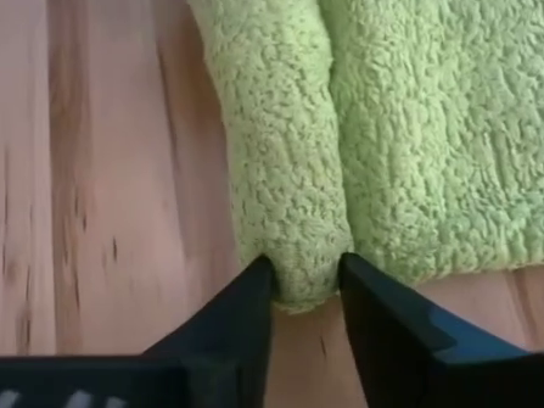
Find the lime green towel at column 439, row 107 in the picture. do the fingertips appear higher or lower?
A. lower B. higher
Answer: A
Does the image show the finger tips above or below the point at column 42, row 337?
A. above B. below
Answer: A
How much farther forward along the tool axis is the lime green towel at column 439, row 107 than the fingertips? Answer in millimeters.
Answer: 25mm
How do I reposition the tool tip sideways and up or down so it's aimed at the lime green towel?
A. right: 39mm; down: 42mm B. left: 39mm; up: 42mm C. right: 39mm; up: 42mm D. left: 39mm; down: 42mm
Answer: C
